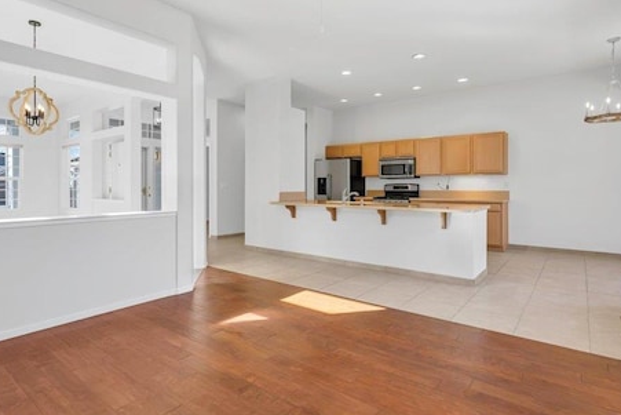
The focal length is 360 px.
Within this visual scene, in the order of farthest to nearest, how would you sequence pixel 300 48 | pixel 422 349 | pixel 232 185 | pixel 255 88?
pixel 232 185 → pixel 255 88 → pixel 300 48 → pixel 422 349

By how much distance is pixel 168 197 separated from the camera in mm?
3936

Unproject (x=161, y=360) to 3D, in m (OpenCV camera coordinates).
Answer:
(-1.04, 1.05, 2.52)

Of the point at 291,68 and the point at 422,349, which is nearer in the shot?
the point at 422,349

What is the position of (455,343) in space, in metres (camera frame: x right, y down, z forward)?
(1.09, 1.03, 2.90)

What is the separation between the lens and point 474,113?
7.05 meters

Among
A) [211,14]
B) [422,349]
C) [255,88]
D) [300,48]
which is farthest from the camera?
[255,88]

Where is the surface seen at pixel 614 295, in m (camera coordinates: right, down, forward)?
(3.23, 0.92, 4.13)

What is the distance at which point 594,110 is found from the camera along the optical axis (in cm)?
603

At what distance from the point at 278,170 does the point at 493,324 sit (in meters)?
4.00

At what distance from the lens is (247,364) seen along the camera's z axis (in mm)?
2491

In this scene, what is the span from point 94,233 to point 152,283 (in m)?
0.82

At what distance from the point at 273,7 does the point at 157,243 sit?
2780mm

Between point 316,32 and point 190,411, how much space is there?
404 cm

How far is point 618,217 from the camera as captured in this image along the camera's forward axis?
6.09m

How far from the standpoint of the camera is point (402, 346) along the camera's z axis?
9.28 ft

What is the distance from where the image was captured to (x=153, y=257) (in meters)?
3.75

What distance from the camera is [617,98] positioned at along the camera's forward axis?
6039 millimetres

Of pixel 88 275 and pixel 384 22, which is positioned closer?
pixel 88 275

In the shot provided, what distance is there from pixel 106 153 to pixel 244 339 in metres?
6.13

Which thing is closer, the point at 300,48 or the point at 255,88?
the point at 300,48

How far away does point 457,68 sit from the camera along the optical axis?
18.9ft

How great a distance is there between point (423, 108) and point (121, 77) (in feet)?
20.0
